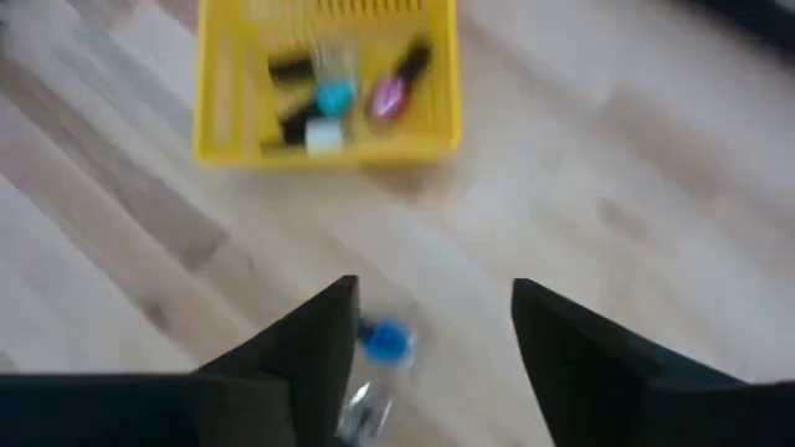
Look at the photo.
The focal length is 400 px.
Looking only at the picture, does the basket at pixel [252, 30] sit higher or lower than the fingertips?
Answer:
Higher
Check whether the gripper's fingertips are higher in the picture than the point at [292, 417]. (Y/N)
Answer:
Y
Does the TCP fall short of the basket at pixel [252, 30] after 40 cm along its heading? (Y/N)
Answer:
N
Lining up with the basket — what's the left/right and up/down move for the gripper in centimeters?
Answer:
Left: 10.9 cm and up: 8.4 cm
